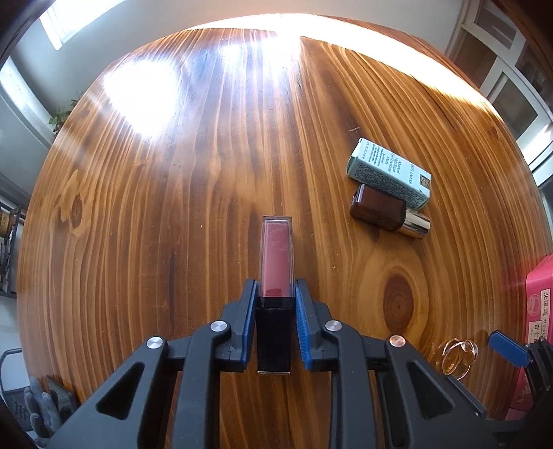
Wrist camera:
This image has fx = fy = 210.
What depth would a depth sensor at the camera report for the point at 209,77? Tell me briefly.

Approximately 19.9 cm.

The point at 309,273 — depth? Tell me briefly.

Approximately 12.3 cm.

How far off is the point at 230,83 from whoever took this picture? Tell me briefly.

Maybe 19.0 cm.

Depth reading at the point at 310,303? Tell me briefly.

9.4 cm, roughly.

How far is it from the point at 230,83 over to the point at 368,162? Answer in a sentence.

It's about 17.7 cm.

